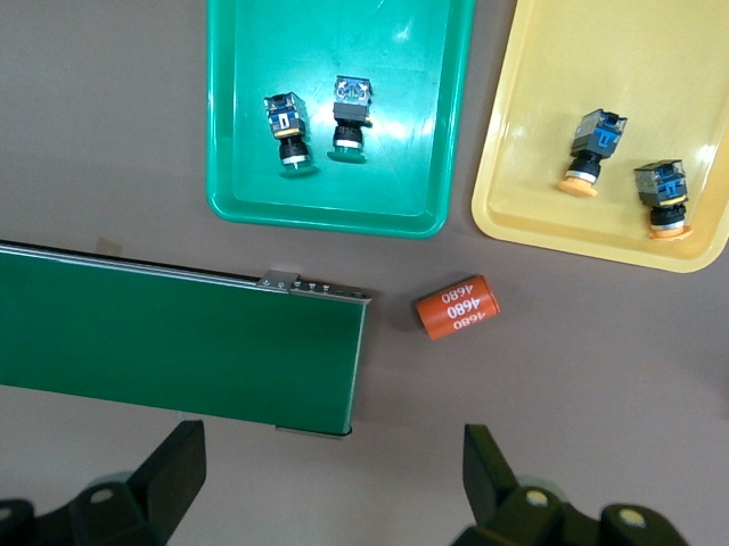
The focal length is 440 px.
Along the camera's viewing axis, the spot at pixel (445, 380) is 529 millimeters out.
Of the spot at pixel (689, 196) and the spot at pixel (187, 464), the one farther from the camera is the spot at pixel (689, 196).
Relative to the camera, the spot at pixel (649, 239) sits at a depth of 476 millimeters.
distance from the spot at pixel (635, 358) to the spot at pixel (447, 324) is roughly 237 millimeters
